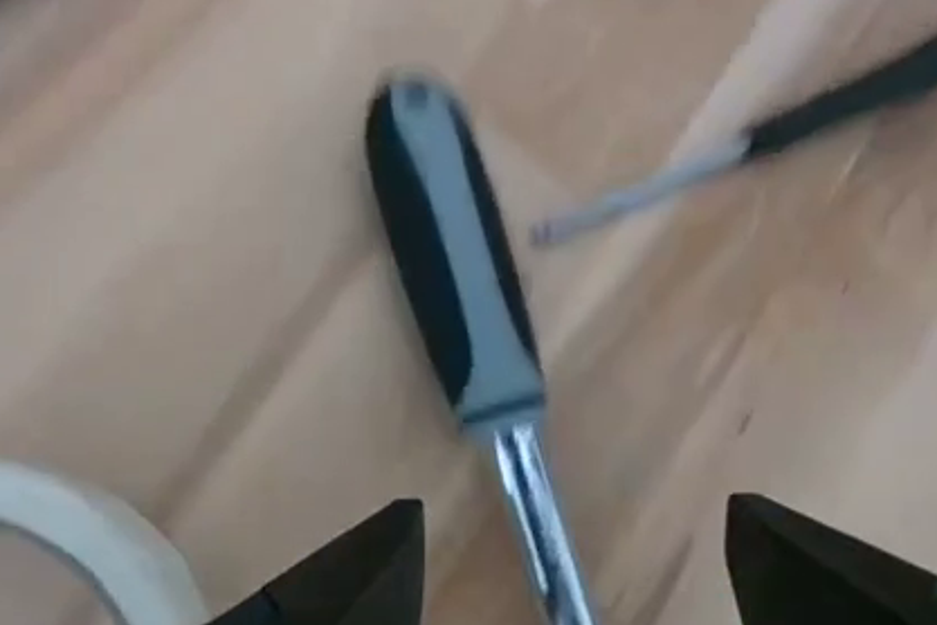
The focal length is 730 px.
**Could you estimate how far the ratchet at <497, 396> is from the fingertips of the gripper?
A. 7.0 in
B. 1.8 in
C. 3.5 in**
B

